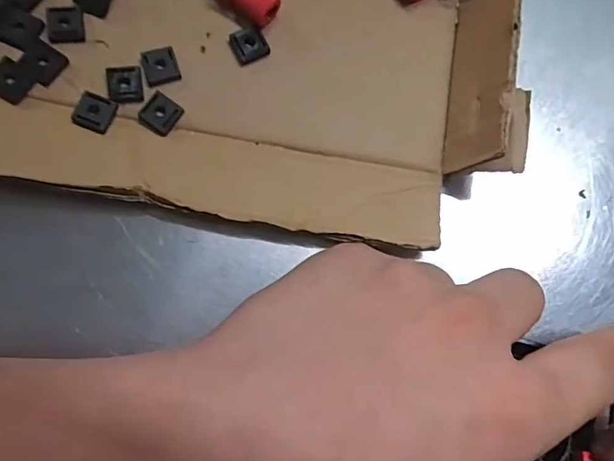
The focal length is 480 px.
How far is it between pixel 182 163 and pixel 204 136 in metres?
0.01

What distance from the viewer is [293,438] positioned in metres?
0.11

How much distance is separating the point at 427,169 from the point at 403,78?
41 mm

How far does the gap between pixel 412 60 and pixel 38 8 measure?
153mm

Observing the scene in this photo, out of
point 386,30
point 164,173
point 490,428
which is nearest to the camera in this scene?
point 490,428

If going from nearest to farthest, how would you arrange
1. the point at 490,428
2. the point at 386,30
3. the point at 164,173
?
1. the point at 490,428
2. the point at 164,173
3. the point at 386,30

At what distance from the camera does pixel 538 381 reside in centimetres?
12.5

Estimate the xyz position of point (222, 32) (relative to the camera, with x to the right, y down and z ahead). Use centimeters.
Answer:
(-3.5, -8.3, 19.9)

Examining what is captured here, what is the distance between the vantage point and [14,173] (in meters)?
0.17

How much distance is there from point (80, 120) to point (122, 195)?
0.110 feet

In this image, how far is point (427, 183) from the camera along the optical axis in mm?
196

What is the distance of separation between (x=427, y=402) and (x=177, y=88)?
5.90 inches

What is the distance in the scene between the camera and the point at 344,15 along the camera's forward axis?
0.670 feet

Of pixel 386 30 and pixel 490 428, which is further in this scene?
pixel 386 30

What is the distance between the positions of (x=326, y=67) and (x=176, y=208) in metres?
0.09

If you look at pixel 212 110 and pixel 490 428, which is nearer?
pixel 490 428

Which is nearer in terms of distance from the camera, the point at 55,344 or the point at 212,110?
the point at 212,110

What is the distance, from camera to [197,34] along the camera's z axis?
0.646ft

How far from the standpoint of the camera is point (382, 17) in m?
0.20

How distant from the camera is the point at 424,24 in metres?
0.21

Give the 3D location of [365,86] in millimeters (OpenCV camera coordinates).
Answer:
(25, -61, 202)

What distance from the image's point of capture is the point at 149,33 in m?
0.19

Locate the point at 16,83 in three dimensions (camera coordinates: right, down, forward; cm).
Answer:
(-11.1, -5.6, 18.2)
